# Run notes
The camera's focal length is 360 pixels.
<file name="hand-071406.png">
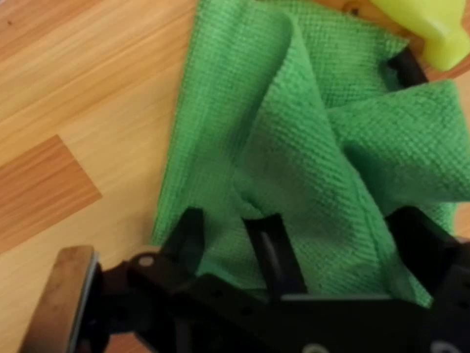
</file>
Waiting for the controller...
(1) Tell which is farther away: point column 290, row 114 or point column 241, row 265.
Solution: Measured from the camera, the farther of point column 290, row 114 and point column 241, row 265 is point column 241, row 265.
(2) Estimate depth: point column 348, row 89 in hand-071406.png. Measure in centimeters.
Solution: The estimated depth of point column 348, row 89 in hand-071406.png from the camera is 13.8 cm.
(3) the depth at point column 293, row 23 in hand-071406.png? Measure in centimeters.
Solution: Judging by eye, point column 293, row 23 in hand-071406.png is 12.6 cm from the camera.
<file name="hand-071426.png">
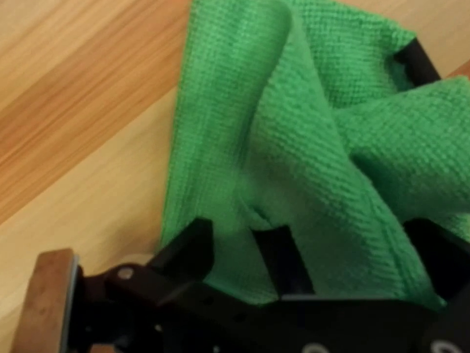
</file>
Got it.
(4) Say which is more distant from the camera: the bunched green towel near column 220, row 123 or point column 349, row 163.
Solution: Of the bunched green towel near column 220, row 123 and point column 349, row 163, the one farther from the camera is the bunched green towel near column 220, row 123.
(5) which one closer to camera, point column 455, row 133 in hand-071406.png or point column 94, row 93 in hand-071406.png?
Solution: Point column 455, row 133 in hand-071406.png and point column 94, row 93 in hand-071406.png differ in depth, and the closer of them is point column 455, row 133 in hand-071406.png.
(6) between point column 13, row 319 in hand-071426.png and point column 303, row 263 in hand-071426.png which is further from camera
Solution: For point column 13, row 319 in hand-071426.png versus point column 303, row 263 in hand-071426.png, the deeper object is point column 13, row 319 in hand-071426.png.
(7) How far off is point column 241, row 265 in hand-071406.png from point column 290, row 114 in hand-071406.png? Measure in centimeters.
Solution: A string stretched from point column 290, row 114 in hand-071406.png to point column 241, row 265 in hand-071406.png would measure 7.1 cm.
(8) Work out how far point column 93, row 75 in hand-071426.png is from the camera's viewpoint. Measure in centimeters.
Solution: The depth of point column 93, row 75 in hand-071426.png is 14.1 cm.
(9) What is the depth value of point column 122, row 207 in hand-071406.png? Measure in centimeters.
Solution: The image puts point column 122, row 207 in hand-071406.png at a depth of 16.5 cm.
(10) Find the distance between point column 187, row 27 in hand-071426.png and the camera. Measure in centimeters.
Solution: Point column 187, row 27 in hand-071426.png has a depth from the camera of 13.9 cm.
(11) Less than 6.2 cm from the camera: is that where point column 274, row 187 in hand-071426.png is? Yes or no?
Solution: No
